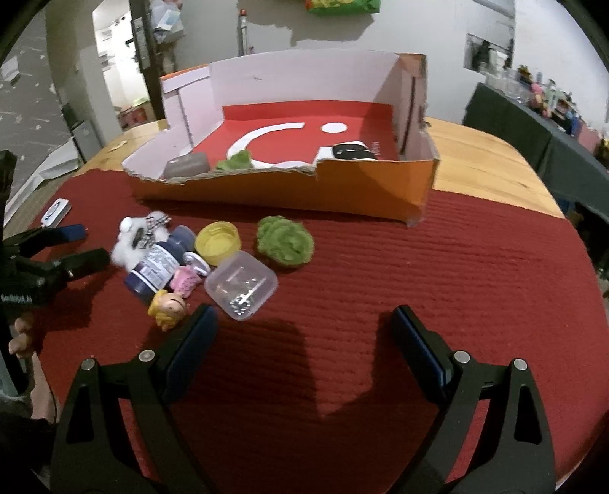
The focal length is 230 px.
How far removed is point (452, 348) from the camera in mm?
101

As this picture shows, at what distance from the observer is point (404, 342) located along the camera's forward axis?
0.093 meters

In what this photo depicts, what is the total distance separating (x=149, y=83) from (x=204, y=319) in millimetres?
1070

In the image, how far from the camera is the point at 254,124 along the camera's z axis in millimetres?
304

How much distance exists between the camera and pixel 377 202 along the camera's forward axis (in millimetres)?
147

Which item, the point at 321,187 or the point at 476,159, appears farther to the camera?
the point at 476,159

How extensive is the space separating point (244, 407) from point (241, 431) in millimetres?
13

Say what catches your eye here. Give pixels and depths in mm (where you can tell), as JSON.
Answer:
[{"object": "green pompom", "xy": [286, 243], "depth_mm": 133}, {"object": "yellow cap", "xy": [219, 241], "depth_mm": 153}, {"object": "cardboard box", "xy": [343, 190], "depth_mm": 140}, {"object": "white plush", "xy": [139, 238], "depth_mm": 147}, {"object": "blue bottle", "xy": [160, 262], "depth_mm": 126}, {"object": "clear case", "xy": [241, 289]}]

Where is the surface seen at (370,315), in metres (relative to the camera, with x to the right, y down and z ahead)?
(0.037, 0.036, 0.120)

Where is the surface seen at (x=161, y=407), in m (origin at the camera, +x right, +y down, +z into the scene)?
(-0.040, 0.044, 0.046)

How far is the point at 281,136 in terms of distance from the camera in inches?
10.58

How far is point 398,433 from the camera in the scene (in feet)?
0.256

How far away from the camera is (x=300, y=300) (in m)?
0.129

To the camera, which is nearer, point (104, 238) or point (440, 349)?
point (440, 349)

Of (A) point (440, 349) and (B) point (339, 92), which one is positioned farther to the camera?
(B) point (339, 92)

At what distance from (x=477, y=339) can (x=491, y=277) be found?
5.2 cm

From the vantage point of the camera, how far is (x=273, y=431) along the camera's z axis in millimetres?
84

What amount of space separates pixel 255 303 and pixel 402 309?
7.5cm
